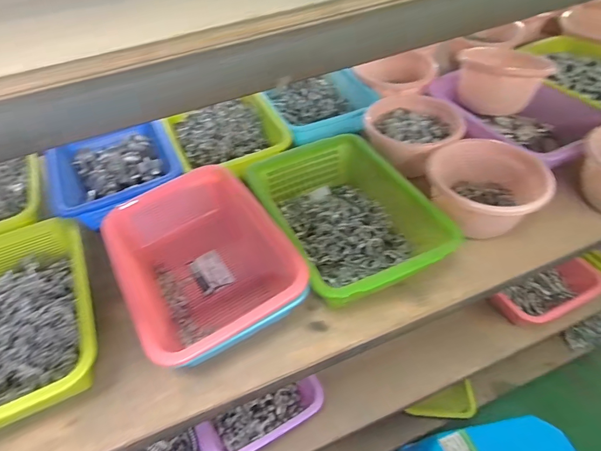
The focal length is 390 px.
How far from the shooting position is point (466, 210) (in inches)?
20.58

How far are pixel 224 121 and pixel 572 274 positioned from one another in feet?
2.708

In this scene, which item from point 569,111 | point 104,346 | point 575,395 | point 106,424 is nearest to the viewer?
point 106,424

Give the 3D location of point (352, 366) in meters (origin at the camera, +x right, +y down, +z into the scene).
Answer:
(0.108, 0.299, 0.844)

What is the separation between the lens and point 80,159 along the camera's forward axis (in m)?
0.664

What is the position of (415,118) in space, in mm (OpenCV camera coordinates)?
(189, -178, 668)

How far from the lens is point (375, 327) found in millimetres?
500

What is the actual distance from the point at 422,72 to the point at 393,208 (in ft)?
1.246

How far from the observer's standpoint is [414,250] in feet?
1.788

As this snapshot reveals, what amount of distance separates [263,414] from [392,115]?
56.7 cm

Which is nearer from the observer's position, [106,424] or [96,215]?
[106,424]

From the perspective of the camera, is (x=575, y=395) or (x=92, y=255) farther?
(x=575, y=395)

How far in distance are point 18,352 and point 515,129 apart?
80.0 centimetres

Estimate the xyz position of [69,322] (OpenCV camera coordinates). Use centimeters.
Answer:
(-26.8, 11.2, 42.9)

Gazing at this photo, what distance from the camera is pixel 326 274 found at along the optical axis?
1.720 feet

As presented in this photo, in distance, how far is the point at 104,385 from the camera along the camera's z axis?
0.432 m

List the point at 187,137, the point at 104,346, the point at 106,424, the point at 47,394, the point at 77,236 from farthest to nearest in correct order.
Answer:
the point at 187,137 → the point at 77,236 → the point at 104,346 → the point at 106,424 → the point at 47,394

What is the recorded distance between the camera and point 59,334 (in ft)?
1.409

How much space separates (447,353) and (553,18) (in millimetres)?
764

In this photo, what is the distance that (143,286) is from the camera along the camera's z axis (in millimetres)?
472

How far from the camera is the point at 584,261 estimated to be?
35.39 inches

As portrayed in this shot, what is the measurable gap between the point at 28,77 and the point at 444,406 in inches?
48.92

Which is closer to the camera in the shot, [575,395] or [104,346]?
[104,346]
